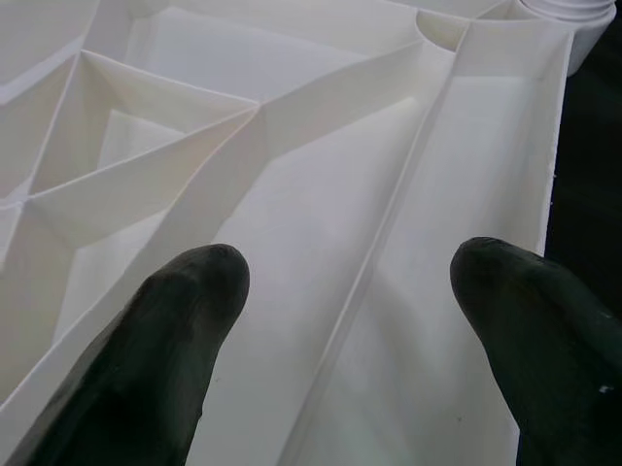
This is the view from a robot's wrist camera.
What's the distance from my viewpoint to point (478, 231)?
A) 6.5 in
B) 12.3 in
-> A
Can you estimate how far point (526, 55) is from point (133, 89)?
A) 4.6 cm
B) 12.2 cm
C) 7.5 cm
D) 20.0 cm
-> D
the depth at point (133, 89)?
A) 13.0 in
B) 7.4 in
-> B
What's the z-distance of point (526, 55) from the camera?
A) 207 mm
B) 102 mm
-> A
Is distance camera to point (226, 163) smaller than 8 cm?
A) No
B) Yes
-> A
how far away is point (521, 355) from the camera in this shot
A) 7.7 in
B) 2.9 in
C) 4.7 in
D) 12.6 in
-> B
